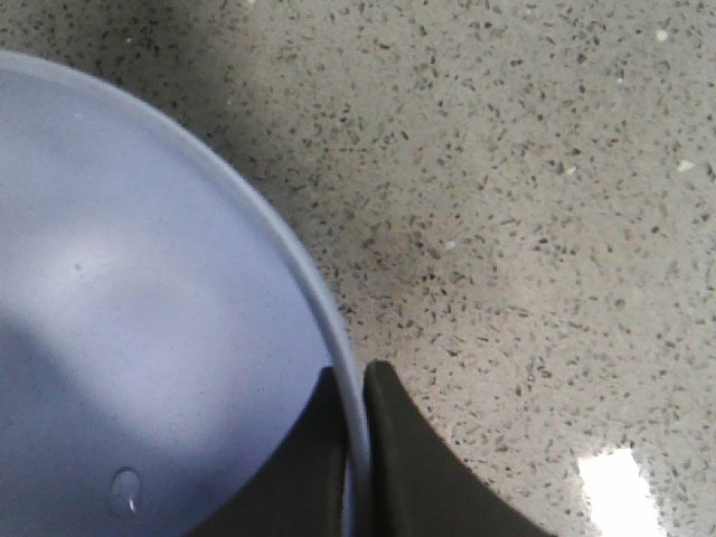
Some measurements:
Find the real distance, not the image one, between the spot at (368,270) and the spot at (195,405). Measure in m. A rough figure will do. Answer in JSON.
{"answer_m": 0.06}
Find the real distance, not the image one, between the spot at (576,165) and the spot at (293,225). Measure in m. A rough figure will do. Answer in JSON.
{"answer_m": 0.09}
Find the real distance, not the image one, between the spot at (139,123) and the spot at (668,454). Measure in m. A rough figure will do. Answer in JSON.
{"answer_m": 0.17}
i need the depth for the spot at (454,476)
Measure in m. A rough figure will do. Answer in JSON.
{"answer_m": 0.07}
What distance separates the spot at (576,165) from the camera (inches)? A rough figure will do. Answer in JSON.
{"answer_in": 7}
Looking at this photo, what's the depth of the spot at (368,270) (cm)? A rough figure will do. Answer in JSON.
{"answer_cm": 17}
